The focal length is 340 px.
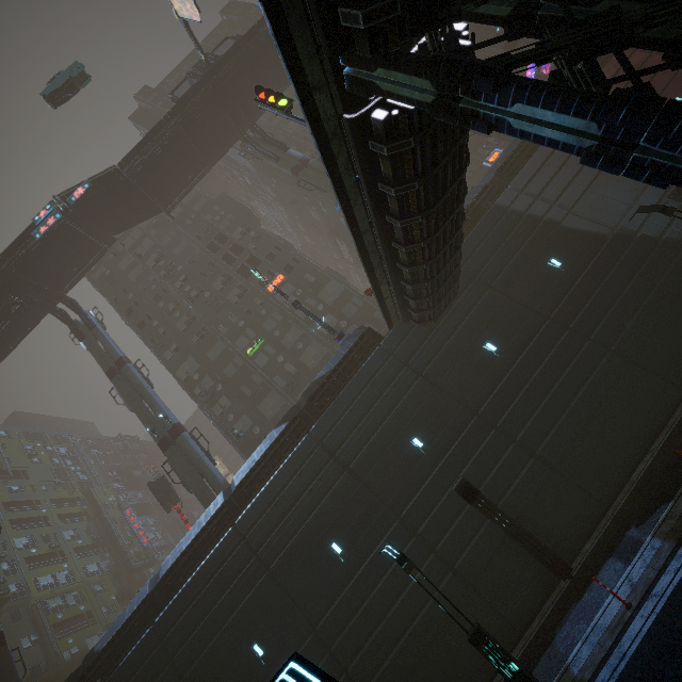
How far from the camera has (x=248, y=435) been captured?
97.2 ft

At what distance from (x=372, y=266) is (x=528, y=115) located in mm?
8230

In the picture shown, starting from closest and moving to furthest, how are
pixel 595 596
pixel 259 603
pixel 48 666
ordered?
pixel 595 596, pixel 259 603, pixel 48 666

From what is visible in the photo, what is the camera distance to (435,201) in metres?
10.5

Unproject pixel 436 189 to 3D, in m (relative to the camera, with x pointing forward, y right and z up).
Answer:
(9.98, 2.79, 4.45)

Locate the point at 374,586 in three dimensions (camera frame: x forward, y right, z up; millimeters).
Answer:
(14977, 1474, -10788)

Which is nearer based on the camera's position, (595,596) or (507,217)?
(595,596)

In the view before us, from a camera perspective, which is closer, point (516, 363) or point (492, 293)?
point (516, 363)

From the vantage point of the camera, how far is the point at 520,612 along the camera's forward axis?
13352mm

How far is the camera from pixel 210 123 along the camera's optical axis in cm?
3106

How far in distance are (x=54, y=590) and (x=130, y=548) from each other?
11.1 meters

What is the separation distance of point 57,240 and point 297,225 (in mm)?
30509

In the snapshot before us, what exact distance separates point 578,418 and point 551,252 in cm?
870

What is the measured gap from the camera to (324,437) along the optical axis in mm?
17859

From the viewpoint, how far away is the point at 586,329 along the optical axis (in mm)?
16047

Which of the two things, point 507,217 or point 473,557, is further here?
point 507,217

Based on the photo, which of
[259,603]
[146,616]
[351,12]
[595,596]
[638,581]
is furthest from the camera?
[146,616]

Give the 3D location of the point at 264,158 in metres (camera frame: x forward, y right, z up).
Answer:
(33.62, -7.51, 18.02)

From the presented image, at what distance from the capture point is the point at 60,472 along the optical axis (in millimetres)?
55969

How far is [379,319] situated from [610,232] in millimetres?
17776

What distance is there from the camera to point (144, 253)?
42.1 meters

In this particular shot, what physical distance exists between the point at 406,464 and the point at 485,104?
14.4 m

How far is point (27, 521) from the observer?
151ft
